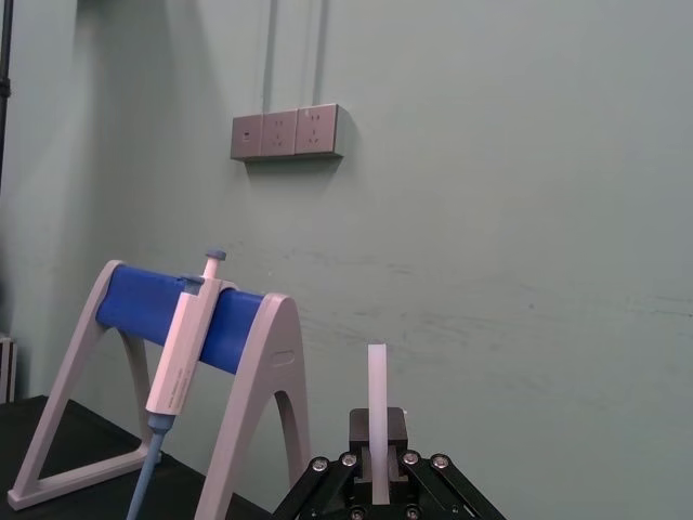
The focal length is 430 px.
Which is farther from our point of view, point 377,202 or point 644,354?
point 377,202

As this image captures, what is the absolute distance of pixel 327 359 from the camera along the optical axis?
2.604ft

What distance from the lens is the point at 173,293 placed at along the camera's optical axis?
43.4 centimetres

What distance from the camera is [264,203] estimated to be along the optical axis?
88.6cm

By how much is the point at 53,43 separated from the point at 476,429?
5.597 ft

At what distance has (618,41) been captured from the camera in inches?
22.29

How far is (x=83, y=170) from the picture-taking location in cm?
127.6

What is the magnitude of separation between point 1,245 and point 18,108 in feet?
1.65

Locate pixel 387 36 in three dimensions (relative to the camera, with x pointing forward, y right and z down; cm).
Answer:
(74.8, 6.4, -40.7)

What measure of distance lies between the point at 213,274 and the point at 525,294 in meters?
0.45

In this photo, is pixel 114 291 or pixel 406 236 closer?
pixel 114 291

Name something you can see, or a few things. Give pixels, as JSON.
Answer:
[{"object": "rod", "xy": [376, 394]}]

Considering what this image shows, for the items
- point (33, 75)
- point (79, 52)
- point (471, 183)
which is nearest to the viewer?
point (471, 183)

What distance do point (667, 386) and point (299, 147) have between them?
67.2 centimetres

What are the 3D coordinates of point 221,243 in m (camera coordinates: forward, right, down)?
(0.951, -0.288, -0.053)

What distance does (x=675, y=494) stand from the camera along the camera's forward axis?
518 millimetres

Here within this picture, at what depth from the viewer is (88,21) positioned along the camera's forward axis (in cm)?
128.4

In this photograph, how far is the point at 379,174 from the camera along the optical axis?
0.75m
